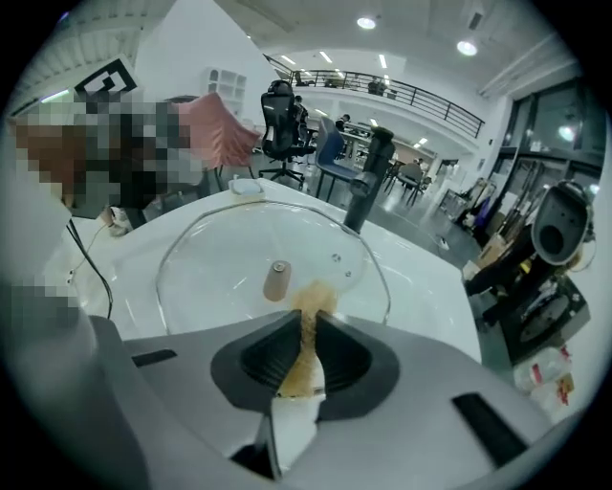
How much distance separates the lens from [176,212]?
213mm

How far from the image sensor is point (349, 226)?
271mm

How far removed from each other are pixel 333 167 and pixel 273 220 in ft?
3.524

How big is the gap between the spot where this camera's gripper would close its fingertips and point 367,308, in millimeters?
104

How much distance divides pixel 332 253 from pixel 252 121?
158.06 inches

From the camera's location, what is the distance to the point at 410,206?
2.277m

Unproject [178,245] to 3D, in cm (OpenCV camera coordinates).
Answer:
(-19.4, 0.5, 17.0)

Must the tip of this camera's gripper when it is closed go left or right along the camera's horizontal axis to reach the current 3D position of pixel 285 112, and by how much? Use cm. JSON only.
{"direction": "left", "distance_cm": 21.8}

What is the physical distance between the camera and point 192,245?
17.8 centimetres

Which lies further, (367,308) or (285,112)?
(285,112)

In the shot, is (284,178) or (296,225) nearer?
(296,225)

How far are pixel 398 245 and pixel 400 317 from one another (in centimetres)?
16.1

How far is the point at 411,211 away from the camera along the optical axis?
6.881 feet

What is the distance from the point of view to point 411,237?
138.8 cm

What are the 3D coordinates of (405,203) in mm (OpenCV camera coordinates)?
(1797, -725, 2331)

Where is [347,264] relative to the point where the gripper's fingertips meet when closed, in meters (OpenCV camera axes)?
(0.068, -0.018, 0.116)

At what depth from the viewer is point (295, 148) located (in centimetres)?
137.8

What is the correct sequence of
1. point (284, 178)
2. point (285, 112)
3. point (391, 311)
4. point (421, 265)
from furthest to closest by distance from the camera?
point (284, 178) → point (285, 112) → point (421, 265) → point (391, 311)

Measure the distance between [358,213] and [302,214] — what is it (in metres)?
0.110

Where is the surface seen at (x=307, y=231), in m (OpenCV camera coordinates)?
(-0.003, -0.021, 0.267)

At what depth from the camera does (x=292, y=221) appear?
10.92 inches

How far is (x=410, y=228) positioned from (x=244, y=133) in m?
2.047

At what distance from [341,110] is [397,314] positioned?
5.906 meters

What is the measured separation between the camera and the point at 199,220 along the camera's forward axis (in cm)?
21.2

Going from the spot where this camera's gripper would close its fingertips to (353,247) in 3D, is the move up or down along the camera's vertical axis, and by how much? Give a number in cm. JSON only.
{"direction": "up", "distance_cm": 4.4}

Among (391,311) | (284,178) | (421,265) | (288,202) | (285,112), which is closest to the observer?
(391,311)

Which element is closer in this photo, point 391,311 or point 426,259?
point 391,311
